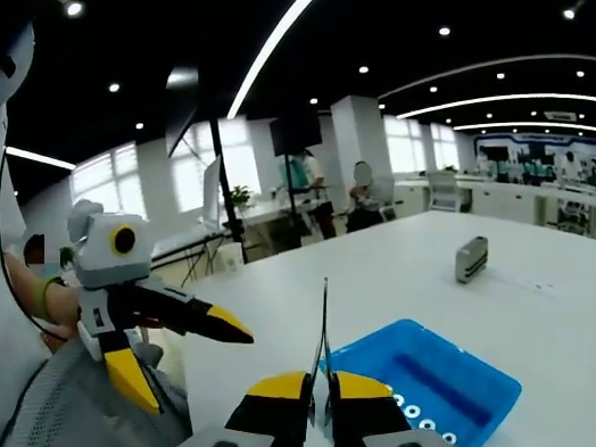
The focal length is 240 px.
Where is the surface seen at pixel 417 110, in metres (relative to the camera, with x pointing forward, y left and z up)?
(4.528, -2.611, 2.657)

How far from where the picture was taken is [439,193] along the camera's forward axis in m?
2.623

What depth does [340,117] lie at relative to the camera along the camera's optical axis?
4050 millimetres

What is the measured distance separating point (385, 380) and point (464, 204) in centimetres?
296.9

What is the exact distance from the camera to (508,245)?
48.4 centimetres

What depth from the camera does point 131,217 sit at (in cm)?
17.9

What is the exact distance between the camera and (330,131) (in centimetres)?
472.1

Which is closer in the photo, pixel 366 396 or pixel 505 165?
pixel 366 396

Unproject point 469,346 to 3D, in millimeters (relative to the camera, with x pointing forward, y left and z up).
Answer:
(219, -218, -151)

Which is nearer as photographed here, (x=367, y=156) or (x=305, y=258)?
(x=305, y=258)

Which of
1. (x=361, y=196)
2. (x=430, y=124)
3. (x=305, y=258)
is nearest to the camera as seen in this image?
(x=305, y=258)

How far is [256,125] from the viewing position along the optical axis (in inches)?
168.80

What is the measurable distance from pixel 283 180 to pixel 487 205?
2.149 meters

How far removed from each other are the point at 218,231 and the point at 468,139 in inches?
284.01

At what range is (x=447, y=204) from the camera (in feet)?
8.279

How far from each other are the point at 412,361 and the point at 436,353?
0.041m

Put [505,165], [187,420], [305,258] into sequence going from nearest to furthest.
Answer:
[187,420] → [305,258] → [505,165]

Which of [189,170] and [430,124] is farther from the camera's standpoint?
[430,124]

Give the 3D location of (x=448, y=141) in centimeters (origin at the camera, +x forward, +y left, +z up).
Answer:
(535.1, -400.0, 239.4)

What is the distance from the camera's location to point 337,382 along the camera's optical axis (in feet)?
0.265

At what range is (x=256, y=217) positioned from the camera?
6.927 ft

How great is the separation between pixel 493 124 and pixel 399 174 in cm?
301.9

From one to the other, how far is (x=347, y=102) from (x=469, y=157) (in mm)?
4234
